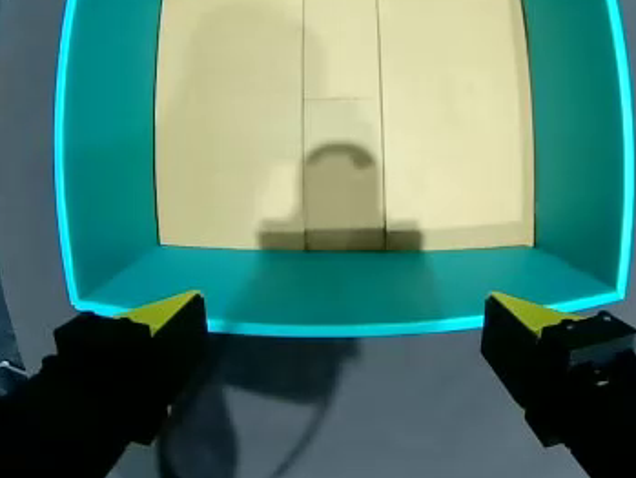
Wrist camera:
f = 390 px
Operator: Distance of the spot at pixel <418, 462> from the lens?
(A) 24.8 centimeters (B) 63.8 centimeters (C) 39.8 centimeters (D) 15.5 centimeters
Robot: (C)
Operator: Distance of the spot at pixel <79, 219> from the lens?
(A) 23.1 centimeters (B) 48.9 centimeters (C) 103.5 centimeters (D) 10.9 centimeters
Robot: (A)
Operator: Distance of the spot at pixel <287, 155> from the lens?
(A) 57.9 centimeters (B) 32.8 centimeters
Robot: (B)
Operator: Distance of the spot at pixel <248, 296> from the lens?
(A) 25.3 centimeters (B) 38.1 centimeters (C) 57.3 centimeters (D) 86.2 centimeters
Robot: (A)
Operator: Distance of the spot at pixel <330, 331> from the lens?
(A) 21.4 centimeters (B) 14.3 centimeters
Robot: (A)
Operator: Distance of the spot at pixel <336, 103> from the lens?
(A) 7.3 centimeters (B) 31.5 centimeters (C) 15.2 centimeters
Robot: (B)
